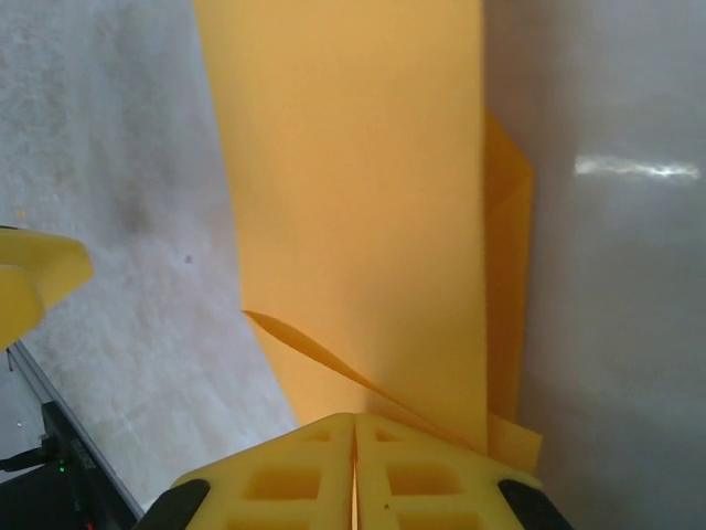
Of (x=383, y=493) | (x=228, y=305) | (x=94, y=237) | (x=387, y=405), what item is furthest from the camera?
(x=94, y=237)

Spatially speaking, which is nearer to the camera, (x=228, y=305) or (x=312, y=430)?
(x=312, y=430)

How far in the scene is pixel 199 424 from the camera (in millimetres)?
182

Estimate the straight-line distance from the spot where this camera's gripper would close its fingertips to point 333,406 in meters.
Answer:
0.023

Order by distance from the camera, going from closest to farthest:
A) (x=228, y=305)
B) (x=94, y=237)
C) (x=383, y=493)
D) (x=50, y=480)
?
(x=383, y=493) < (x=228, y=305) < (x=94, y=237) < (x=50, y=480)

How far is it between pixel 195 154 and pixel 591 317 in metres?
0.129

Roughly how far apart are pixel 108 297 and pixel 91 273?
0.083 m

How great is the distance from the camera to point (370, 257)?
0.098 m

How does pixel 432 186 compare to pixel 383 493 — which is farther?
pixel 432 186

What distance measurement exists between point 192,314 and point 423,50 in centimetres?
13.0

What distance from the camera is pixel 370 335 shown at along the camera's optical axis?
0.103 m

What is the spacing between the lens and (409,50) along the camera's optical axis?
3.27 inches

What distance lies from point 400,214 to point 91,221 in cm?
20.8

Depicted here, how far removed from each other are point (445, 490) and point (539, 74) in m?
0.069

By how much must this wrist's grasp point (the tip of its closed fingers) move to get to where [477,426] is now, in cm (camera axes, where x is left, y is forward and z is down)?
(-2.4, -0.7, -0.4)

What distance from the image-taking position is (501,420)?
0.082m

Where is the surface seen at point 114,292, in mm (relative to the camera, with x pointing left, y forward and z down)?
(126, 226, 12)

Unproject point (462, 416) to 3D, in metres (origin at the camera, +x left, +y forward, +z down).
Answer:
(-0.022, 0.089, 0.030)

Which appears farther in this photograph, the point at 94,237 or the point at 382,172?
the point at 94,237

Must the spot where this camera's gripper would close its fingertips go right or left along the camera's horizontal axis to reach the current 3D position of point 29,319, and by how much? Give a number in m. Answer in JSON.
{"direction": "left", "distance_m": 0.074}

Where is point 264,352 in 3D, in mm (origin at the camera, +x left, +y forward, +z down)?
(28, 137, 26)

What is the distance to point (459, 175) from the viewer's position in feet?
0.265

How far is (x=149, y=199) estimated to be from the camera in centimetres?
17.7

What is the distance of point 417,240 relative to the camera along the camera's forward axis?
8.9 cm

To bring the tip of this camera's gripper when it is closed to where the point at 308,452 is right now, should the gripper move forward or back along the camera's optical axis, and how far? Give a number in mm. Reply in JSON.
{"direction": "back", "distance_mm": 21}

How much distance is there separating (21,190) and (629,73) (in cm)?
40.2

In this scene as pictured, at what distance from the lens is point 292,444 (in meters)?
0.075
